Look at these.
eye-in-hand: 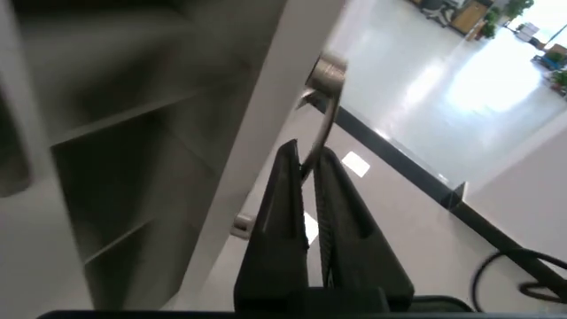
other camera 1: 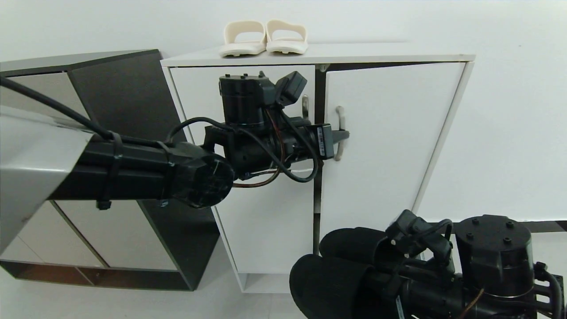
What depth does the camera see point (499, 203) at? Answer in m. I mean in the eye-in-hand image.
1.30 meters
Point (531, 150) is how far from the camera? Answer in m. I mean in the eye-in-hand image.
1.18 meters
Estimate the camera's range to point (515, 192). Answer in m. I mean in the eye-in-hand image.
1.26 meters
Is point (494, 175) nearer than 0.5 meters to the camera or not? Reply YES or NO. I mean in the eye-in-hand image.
NO
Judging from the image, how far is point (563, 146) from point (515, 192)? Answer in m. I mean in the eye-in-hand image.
0.25 meters
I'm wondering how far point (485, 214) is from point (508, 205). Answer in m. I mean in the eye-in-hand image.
0.10 meters
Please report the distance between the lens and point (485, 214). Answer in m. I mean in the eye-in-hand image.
1.36 meters
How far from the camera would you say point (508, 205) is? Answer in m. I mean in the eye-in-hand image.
1.28 meters
